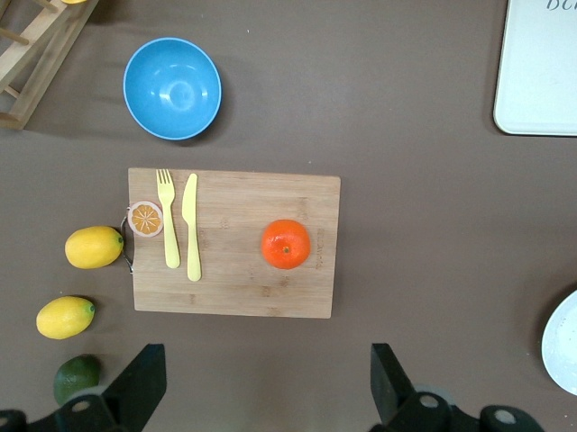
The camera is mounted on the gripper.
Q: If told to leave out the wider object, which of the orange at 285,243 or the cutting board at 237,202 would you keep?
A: The orange.
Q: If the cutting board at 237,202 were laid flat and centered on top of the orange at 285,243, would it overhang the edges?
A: Yes.
